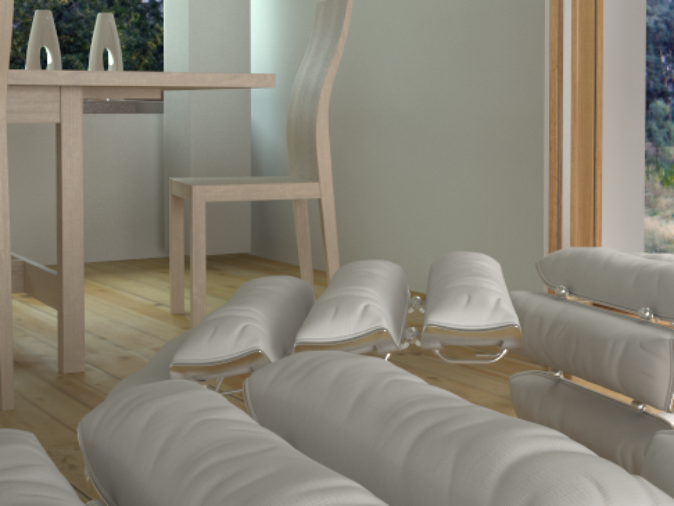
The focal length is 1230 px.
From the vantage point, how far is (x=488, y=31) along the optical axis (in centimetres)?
400

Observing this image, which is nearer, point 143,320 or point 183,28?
point 143,320

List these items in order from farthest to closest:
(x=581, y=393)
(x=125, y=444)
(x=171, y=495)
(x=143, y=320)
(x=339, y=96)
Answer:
(x=339, y=96)
(x=143, y=320)
(x=581, y=393)
(x=125, y=444)
(x=171, y=495)

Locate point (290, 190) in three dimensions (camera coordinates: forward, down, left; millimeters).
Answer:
(3755, -191, 140)

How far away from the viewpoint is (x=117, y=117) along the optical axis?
5381mm

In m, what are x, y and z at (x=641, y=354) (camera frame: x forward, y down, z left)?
(1.99, 0.16, -0.50)

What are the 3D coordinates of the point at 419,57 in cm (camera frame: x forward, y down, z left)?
(436, -70, -29)

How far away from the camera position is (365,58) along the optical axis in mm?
4682

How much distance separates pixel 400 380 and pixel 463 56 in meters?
3.18

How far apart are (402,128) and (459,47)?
0.45 metres

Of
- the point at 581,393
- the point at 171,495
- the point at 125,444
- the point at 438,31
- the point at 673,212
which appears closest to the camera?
the point at 171,495

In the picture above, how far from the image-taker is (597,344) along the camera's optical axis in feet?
6.88

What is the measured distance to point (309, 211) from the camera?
5133mm

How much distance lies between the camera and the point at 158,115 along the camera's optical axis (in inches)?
215

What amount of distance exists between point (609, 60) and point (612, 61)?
0.01 metres

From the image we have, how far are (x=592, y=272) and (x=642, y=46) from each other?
1898 mm

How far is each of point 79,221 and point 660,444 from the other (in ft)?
6.76

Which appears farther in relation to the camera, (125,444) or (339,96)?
(339,96)

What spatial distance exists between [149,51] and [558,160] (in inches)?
131

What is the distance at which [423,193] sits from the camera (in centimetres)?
440

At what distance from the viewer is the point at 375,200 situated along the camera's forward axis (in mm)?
4684

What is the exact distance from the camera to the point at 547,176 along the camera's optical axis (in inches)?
150

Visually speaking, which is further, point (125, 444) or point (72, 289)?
point (72, 289)
